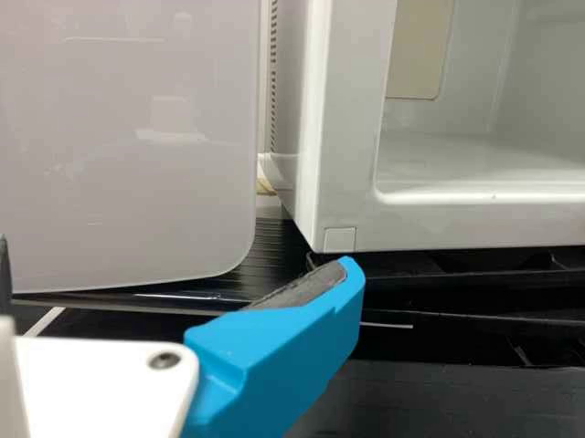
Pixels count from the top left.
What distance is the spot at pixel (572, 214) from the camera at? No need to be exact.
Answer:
26 centimeters
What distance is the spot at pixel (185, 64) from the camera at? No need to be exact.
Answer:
23 centimeters
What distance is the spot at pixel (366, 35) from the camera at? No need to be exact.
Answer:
21 centimeters
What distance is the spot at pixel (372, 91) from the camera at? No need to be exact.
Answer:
22 centimeters
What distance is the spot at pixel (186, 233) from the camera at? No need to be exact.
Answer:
26 centimeters
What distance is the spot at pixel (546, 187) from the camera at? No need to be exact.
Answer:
27 centimeters
